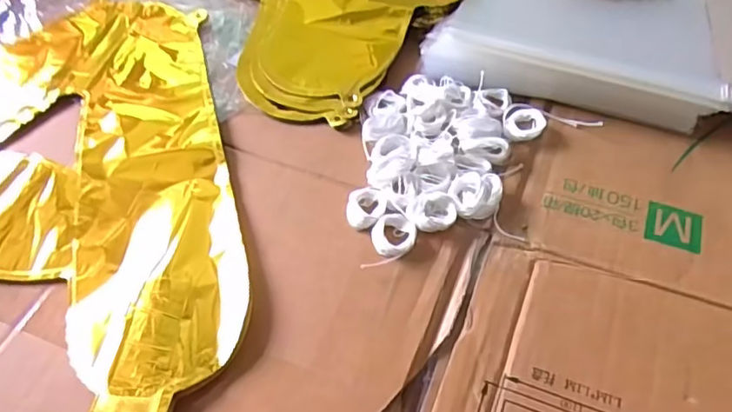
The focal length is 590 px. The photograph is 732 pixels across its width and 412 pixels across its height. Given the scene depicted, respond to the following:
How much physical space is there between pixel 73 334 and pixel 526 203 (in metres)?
0.294

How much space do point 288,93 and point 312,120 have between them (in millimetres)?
34

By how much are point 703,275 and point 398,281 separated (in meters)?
0.184

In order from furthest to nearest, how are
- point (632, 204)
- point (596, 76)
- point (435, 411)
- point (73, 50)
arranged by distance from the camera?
point (73, 50) > point (596, 76) > point (632, 204) > point (435, 411)

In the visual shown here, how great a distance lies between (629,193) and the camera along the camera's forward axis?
401mm

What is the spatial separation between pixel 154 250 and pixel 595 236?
28.2 centimetres

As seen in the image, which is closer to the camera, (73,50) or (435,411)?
(435,411)

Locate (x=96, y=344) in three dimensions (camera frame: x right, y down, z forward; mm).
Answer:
(-155, 80, 341)

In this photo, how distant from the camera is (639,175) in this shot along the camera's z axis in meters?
0.411

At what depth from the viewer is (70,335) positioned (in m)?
0.346

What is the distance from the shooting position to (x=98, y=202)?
422 millimetres

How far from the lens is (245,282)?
0.362 meters

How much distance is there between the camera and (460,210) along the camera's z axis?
1.272 ft

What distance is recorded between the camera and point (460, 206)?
0.390 metres

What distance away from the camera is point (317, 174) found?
1.407 ft

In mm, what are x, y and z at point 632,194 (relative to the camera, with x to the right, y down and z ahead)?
(180, -8, 401)

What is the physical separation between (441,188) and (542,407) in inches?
5.93

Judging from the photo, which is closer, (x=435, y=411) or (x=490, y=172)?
(x=435, y=411)

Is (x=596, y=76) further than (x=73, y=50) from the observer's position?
No

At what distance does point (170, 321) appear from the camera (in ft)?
1.175

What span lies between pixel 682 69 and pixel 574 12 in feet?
0.345

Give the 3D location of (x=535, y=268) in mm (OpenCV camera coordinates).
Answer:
(105, 38, 367)

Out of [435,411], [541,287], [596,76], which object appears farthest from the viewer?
[596,76]
